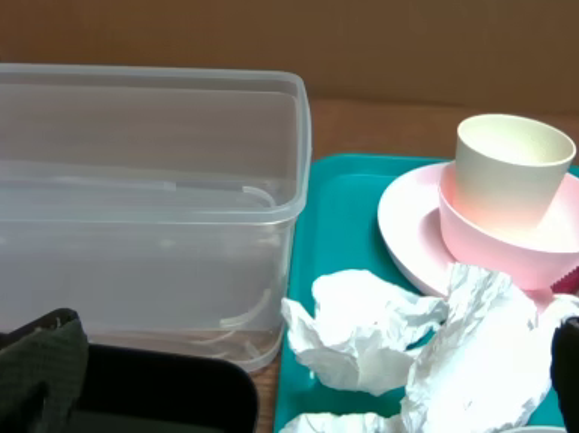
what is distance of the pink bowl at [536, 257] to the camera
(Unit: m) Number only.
0.299

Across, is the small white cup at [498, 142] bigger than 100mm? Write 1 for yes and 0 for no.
0

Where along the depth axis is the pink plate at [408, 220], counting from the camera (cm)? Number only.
38.7

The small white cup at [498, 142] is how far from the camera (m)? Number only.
0.356

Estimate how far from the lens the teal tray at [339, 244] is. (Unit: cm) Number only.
37.0

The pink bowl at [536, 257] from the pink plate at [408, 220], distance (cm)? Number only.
11.0

